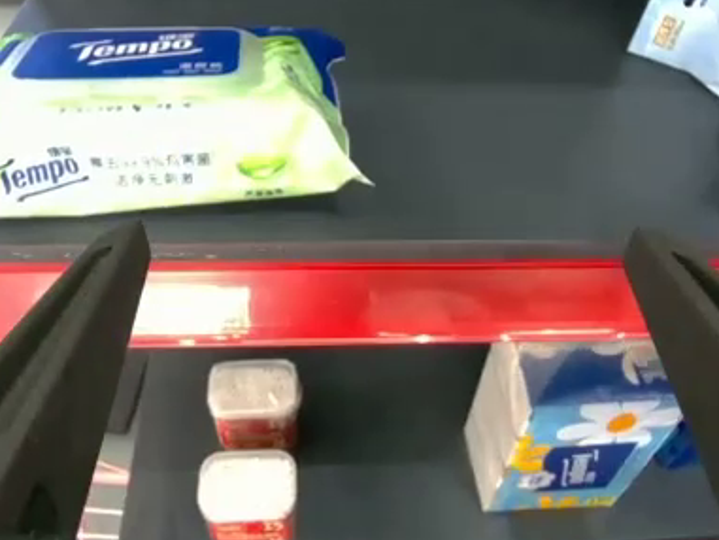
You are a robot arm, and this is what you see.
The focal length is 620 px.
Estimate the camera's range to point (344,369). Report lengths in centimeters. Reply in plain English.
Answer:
Point (344,369) sits 73.1 centimeters from the camera.
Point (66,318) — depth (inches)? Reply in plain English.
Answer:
The camera sees point (66,318) at a depth of 3.9 inches.
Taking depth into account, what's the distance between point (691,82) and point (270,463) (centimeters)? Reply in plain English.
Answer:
The distance from point (691,82) to point (270,463) is 44.9 centimeters.
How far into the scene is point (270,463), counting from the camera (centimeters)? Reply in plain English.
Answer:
Looking through the camera, point (270,463) is about 56.7 centimeters away.
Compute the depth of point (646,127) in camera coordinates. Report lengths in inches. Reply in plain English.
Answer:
The camera sees point (646,127) at a depth of 14.4 inches.
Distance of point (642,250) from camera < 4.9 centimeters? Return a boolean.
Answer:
False
